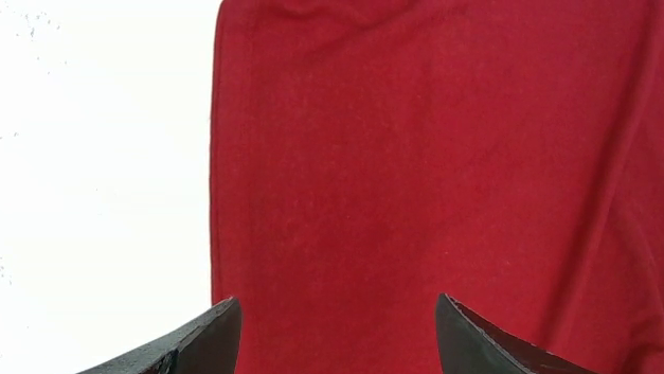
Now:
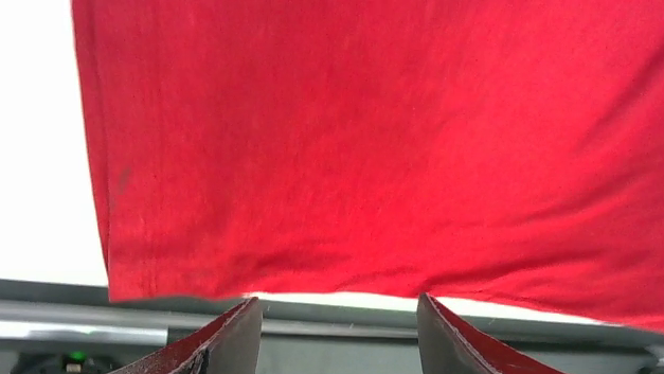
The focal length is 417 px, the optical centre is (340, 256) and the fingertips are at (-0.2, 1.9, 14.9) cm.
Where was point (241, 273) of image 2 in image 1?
out of view
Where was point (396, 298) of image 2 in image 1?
out of view
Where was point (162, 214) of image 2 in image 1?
out of view
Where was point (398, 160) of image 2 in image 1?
[420, 344]
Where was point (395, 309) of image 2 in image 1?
out of view
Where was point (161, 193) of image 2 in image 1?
out of view
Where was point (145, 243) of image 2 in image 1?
out of view
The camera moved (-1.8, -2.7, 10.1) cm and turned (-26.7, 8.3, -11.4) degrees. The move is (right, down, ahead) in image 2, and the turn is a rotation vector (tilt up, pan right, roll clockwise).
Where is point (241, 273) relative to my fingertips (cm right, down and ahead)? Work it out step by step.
Same point in image 1: out of view, so can't triangulate
Estimated depth ≈ 25.0 cm
Right of the camera = (x - centre x) · depth / focal length = (241 - 340) · 25.0 / 417 = -5.9 cm
Down from the camera = (y - centre y) · depth / focal length = (273 - 256) · 25.0 / 417 = 1.0 cm
Offset = (right, down, depth) - fingertips = (-5.9, 1.0, 25.0) - (-0.2, 1.9, 14.9) = (-5.7, -0.9, 10.1) cm
Between the fingers? no
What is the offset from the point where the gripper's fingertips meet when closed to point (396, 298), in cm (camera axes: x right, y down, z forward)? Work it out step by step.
Same point in image 1: out of view, so can't triangulate
Estimated depth ≈ 29.7 cm
Right of the camera = (x - centre x) · depth / focal length = (396 - 340) · 29.7 / 417 = 4.0 cm
Down from the camera = (y - centre y) · depth / focal length = (298 - 256) · 29.7 / 417 = 3.0 cm
Offset = (right, down, depth) - fingertips = (4.0, 3.0, 29.7) - (-0.2, 1.9, 14.9) = (4.2, 1.1, 14.8) cm
Between the fingers? no
